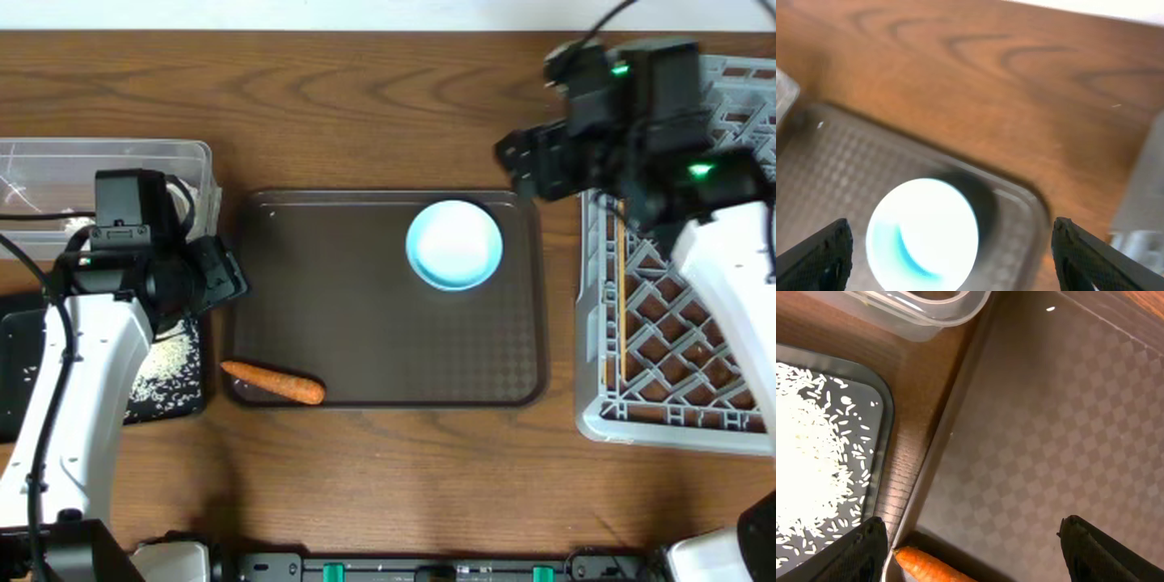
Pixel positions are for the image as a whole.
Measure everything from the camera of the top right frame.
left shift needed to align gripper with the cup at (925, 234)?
yes
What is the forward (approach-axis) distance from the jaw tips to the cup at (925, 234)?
around 0.172 meters
